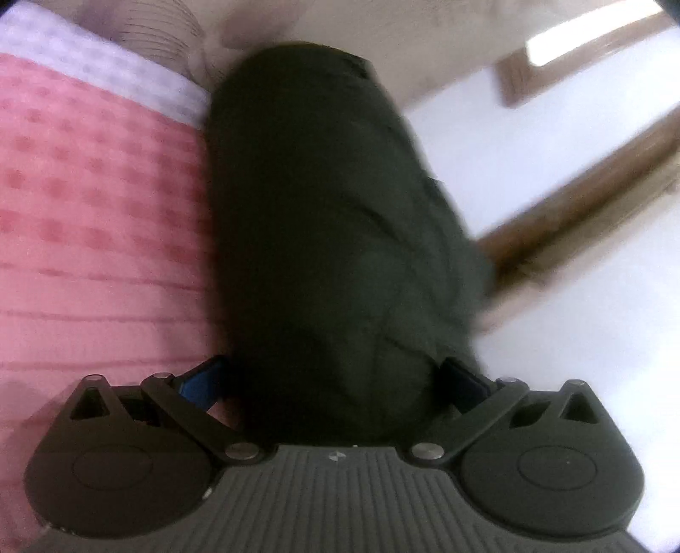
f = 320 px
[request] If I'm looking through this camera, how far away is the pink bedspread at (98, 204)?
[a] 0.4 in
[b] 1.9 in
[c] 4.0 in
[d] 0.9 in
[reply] c
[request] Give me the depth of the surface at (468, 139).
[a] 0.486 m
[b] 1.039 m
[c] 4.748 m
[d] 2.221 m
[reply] a
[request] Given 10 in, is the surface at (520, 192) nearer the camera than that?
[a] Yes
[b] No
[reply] b
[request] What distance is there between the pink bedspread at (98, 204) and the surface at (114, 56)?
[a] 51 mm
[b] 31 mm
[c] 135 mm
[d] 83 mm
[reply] c
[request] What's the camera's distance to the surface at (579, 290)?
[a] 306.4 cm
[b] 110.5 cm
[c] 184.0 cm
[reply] b
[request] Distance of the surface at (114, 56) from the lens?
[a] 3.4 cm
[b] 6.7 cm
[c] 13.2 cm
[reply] c
